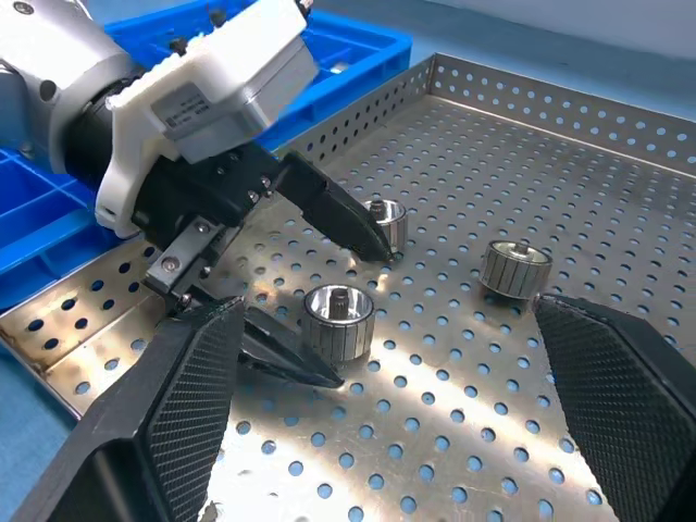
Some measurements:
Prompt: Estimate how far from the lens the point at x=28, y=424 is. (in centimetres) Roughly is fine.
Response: 21 centimetres

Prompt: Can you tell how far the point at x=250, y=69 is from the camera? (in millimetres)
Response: 120 millimetres

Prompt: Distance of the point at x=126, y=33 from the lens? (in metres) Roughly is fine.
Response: 0.44 metres

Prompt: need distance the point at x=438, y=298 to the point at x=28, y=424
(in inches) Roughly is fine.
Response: 9 inches

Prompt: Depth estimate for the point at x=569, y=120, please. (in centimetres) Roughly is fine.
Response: 39 centimetres

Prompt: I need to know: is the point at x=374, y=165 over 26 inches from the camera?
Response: no

